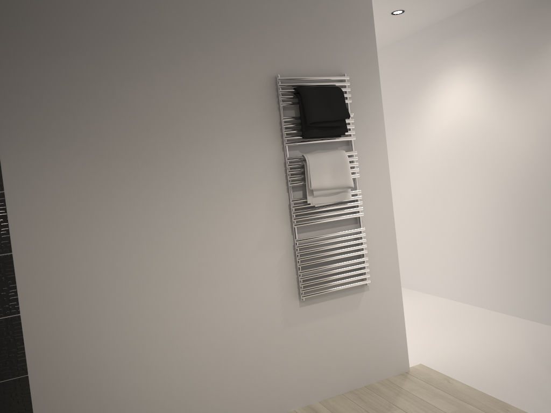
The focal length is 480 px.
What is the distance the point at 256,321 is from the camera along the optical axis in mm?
2631

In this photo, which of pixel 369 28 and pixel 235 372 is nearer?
pixel 235 372

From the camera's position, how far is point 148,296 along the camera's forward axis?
239 cm

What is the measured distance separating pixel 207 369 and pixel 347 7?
2.24 metres

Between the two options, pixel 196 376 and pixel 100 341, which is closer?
pixel 100 341

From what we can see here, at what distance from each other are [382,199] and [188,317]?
4.52ft

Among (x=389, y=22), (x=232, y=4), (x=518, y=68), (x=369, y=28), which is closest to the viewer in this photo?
(x=232, y=4)

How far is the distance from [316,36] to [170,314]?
1769 millimetres

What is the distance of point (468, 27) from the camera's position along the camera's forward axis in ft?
12.9

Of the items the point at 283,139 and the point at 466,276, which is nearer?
the point at 283,139

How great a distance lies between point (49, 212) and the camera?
2.21m

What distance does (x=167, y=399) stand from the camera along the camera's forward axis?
242cm

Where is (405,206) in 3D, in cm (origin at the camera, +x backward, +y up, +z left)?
(-490, -16, -134)

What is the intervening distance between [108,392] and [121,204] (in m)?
0.91

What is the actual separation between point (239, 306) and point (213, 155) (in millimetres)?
830

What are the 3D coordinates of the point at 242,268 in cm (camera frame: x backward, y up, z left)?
(-260, -42, 18)

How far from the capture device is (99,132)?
2309 millimetres

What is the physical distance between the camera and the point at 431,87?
4387 millimetres

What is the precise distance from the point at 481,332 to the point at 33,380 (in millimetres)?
3010

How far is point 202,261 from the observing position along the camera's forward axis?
251 cm

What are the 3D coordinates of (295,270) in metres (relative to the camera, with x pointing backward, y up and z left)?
(-2.73, -0.45, -0.11)

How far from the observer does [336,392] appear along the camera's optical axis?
9.30ft

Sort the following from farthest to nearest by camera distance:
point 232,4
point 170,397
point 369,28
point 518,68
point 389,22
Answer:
point 389,22 > point 518,68 > point 369,28 > point 232,4 > point 170,397
